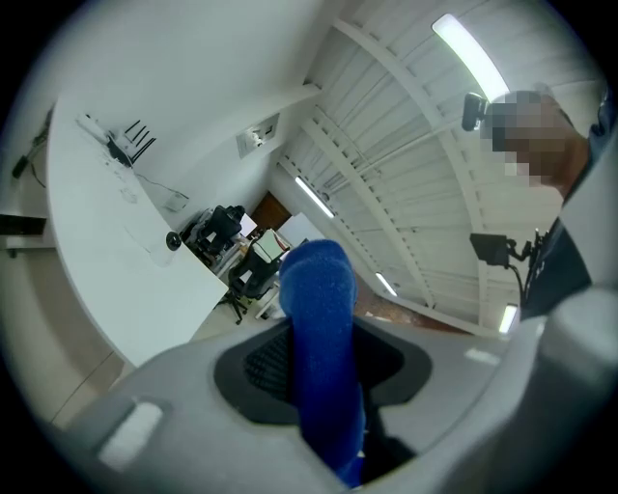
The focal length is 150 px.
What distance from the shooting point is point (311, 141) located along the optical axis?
2358mm

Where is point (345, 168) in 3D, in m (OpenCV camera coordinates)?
(0.492, -1.250, 2.191)

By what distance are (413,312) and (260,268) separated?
4659mm

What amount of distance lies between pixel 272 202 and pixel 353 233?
291.8 centimetres

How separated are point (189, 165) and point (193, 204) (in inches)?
25.77

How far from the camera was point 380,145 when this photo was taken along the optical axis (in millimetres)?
1591

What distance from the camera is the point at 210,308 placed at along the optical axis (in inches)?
15.92

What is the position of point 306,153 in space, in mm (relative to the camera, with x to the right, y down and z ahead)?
(-178, -1907, 2753)

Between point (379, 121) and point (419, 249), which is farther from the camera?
point (419, 249)

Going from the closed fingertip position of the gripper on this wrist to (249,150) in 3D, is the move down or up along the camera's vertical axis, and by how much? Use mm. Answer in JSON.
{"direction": "up", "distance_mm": 1237}

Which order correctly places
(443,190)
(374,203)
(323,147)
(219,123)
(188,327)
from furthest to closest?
(374,203) > (323,147) > (443,190) > (219,123) > (188,327)

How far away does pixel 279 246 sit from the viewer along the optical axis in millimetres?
1680

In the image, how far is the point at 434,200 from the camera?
161.7 cm

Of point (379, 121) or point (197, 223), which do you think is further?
point (197, 223)

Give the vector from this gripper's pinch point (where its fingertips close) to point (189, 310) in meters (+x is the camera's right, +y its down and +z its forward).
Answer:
(-0.362, 0.132, 0.204)

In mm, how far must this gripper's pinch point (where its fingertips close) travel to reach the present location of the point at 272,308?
2712

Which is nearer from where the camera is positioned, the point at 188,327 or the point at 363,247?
the point at 188,327

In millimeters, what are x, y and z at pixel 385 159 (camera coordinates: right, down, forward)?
(941, -1135, 1664)

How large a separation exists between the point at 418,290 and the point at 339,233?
295.3cm

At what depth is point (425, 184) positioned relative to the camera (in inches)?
61.37

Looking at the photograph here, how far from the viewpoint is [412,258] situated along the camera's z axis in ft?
9.312

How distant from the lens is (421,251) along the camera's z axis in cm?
252.9

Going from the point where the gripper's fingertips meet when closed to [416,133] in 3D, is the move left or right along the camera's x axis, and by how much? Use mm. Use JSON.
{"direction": "right", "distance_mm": 1099}

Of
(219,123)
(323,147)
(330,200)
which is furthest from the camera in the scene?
(330,200)

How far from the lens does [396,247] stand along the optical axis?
107.91 inches

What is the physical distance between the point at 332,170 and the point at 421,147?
1695mm

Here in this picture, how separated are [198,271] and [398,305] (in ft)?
17.775
